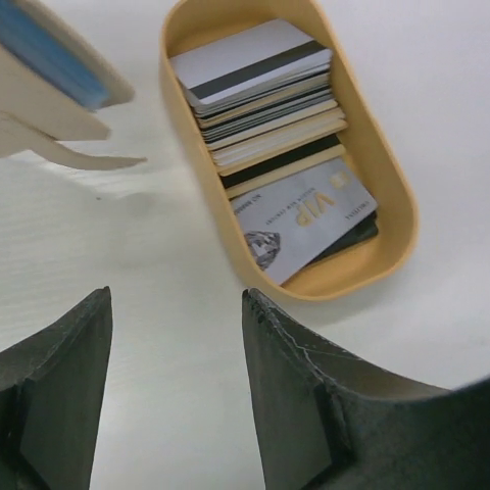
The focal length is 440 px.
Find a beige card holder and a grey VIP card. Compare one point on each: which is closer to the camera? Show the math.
Beige card holder: at (9, 112), depth ~ 18.5 cm
Grey VIP card: at (298, 213), depth ~ 26.2 cm
Depths: 18.5 < 26.2
Closer: beige card holder
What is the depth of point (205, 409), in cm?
25.0
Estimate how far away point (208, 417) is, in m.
0.249
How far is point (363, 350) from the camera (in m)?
0.265
